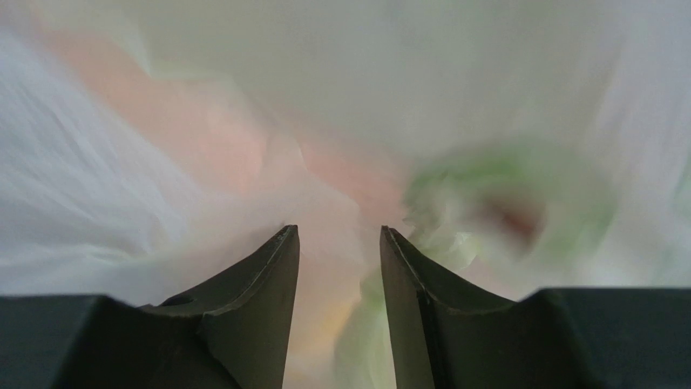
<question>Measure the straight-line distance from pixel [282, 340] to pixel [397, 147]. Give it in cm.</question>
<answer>That's roughly 17.1 cm.</answer>
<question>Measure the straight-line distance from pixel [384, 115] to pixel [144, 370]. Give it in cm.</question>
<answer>That's roughly 21.5 cm.</answer>
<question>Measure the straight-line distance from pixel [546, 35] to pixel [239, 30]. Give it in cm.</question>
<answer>That's roughly 19.9 cm.</answer>
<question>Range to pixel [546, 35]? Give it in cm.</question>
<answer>I'd estimate 22.9 cm.</answer>
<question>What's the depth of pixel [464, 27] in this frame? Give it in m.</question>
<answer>Somewhere near 0.221 m.</answer>
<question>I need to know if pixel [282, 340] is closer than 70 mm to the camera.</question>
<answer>no</answer>
